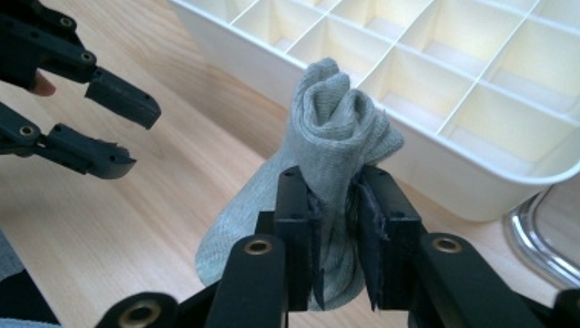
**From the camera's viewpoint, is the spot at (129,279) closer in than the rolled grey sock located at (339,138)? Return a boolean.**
False

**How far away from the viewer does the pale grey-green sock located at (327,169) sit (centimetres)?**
8.3 centimetres

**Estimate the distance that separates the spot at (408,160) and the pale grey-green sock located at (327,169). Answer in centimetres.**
11.7 centimetres

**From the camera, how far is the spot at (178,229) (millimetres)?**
241 millimetres

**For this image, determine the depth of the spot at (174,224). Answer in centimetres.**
24.4 centimetres

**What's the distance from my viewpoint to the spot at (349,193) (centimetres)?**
9.0 centimetres

